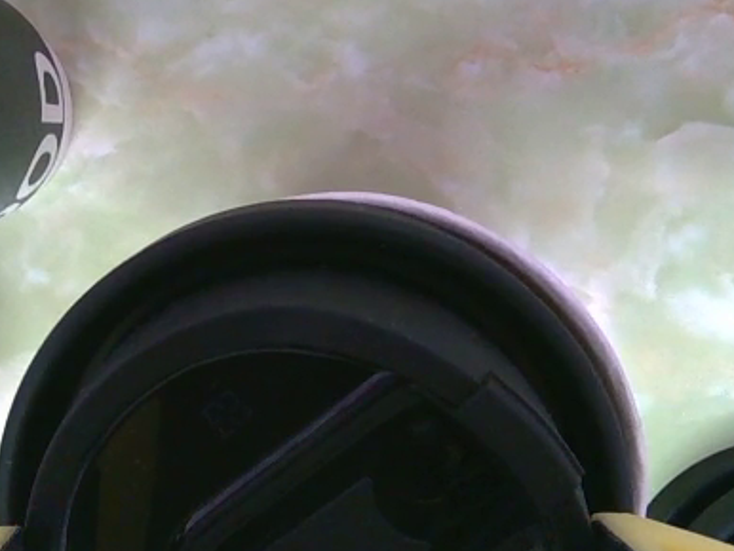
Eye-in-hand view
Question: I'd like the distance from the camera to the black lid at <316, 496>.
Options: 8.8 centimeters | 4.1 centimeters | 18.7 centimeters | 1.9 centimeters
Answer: 8.8 centimeters

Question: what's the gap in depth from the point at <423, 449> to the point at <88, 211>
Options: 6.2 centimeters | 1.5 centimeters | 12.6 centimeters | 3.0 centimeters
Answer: 12.6 centimeters

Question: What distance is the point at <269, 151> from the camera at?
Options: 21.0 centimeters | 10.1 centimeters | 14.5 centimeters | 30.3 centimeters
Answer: 21.0 centimeters

